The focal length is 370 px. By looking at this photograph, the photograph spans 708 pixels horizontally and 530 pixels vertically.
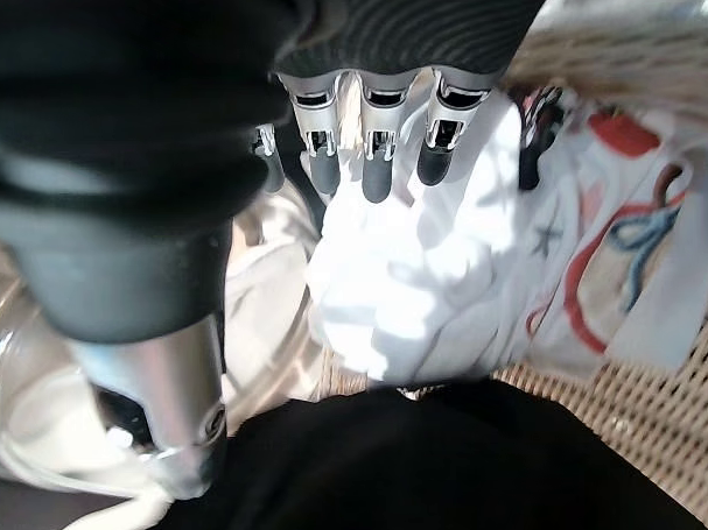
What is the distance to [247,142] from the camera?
58mm

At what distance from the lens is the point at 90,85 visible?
0.123 ft

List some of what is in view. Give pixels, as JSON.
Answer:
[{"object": "white garment", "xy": [443, 274]}]

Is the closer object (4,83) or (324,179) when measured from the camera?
(4,83)

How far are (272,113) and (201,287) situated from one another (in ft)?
0.098

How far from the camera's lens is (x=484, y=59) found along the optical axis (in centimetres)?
8.1

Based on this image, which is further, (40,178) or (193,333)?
(193,333)

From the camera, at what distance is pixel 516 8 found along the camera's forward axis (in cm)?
6.8

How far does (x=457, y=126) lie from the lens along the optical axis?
0.130 metres

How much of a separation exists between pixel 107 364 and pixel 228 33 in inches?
2.08

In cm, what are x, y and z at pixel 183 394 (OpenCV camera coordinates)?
(-3.2, 2.4, 6.6)

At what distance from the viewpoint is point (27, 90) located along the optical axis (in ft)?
0.116

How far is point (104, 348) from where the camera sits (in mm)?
56

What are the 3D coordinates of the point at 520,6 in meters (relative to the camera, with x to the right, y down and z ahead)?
(0.029, -0.045, 0.068)

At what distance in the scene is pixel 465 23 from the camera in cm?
6.9

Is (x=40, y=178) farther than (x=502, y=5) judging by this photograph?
No

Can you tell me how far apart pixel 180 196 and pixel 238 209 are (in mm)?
11

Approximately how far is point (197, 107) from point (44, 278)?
0.102 feet
